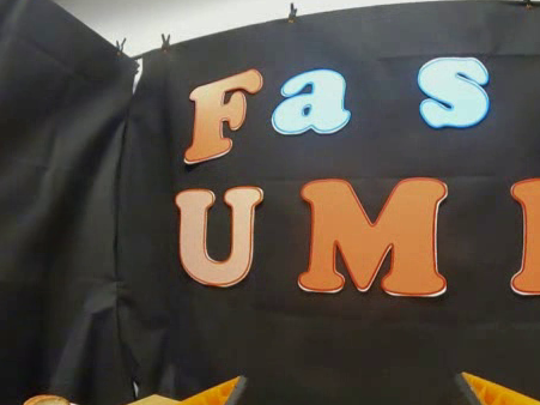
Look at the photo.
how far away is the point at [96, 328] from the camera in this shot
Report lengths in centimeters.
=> Approximately 114.4 cm.
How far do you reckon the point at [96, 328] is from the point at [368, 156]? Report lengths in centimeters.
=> Straight line: 104.4 cm.
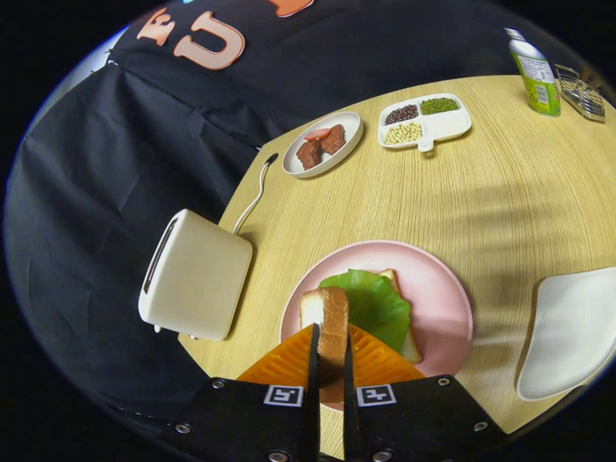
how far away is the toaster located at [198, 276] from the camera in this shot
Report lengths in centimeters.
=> Approximately 31.7 cm.
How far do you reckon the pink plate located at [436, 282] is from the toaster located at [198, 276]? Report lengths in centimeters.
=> Straight line: 32.0 cm.
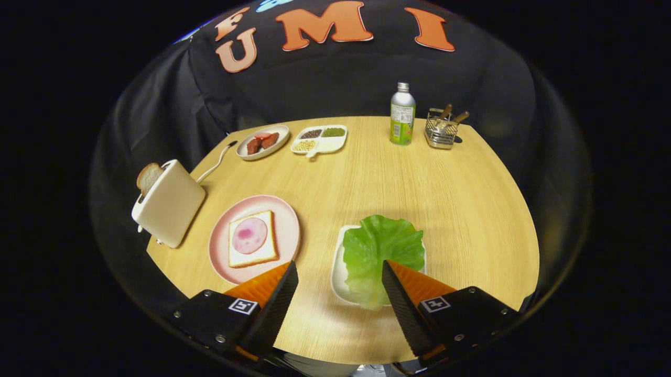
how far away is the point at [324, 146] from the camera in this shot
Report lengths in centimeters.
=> Approximately 44.6 cm.
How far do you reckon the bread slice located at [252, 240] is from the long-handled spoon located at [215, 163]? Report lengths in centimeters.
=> Straight line: 49.0 cm.
